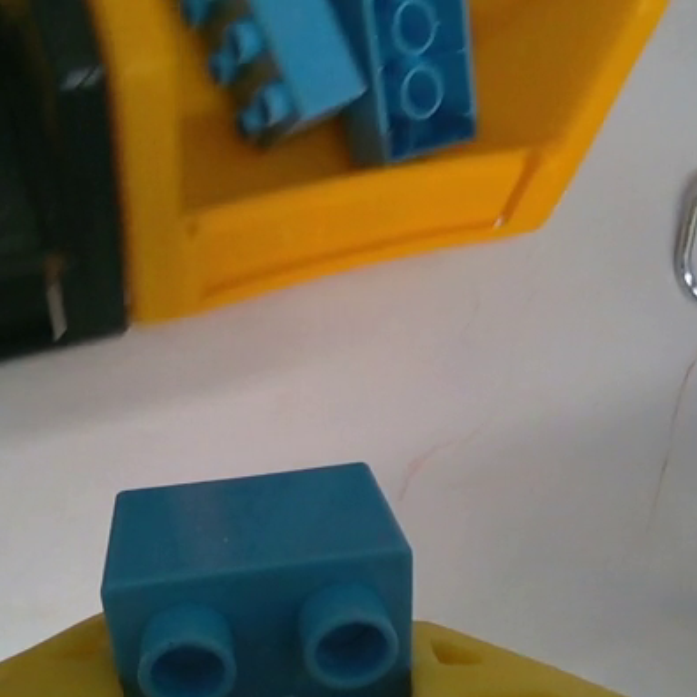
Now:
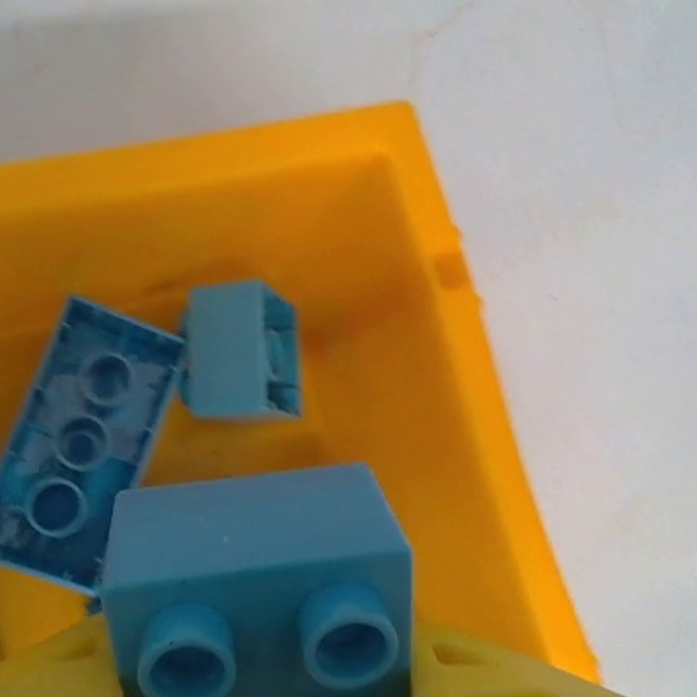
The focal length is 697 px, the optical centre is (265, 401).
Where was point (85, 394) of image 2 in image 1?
out of view
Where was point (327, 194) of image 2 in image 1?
out of view
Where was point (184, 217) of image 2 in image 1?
out of view
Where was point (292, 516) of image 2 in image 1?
moved
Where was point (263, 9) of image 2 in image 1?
out of view
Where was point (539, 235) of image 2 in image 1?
out of view
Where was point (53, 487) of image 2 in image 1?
out of view
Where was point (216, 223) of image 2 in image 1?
out of view
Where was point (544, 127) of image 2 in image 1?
out of view
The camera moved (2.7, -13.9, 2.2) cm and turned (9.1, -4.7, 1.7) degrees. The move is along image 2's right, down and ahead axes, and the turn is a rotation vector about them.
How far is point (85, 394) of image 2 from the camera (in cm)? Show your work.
Match in image 1: out of view, so can't triangulate
Depth ≈ 16.5 cm
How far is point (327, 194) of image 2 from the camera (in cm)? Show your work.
Match in image 1: out of view, so can't triangulate
Depth ≈ 14.0 cm
